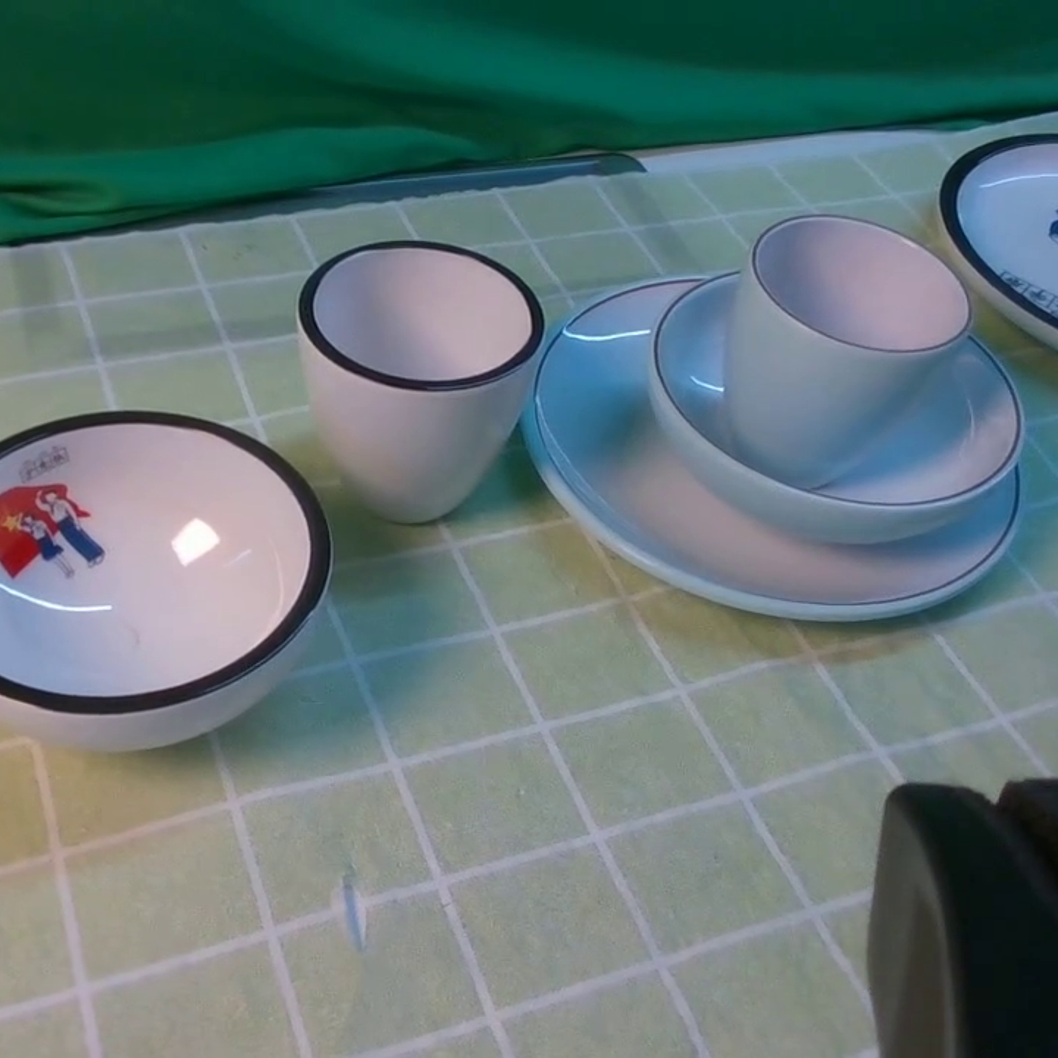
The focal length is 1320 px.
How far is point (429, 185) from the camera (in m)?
0.597
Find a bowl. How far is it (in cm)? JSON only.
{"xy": [119, 545], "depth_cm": 41.1}
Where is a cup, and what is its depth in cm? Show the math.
Pixel: (420, 318)
Edges: (420, 241), (420, 522)
Apparent size = 522 - 241 = 281 px
Actual size ≈ 9.2 cm
Depth = focal length · actual size / apparent size = 1320 · 9.2 / 281 = 43.2 cm
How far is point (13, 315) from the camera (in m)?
0.509
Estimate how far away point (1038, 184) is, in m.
0.641
